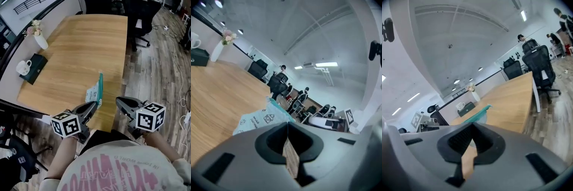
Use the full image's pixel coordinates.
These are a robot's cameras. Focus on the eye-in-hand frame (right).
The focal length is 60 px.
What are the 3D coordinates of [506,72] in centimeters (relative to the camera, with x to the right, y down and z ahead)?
(85.4, -66.4, 146.9)

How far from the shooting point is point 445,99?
5.786 metres

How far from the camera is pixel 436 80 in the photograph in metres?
3.848

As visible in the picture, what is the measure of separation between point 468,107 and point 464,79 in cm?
652.7

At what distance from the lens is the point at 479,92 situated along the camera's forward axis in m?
1.066

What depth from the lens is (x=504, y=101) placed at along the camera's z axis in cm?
46.0

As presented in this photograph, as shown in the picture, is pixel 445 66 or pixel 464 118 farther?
pixel 445 66

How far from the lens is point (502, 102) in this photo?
47.3cm

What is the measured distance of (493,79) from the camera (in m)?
1.311

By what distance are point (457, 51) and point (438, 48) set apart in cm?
128.7

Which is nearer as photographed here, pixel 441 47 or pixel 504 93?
pixel 504 93

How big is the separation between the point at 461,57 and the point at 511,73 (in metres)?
3.933

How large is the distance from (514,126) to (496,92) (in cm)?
61.5

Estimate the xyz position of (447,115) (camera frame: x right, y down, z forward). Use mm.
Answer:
(-436, 295, 744)

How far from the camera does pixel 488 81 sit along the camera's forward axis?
3.989ft

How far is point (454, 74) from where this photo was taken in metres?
5.177

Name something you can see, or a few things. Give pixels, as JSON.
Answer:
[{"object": "pouch", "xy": [479, 113]}]

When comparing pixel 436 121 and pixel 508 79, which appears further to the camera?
pixel 508 79
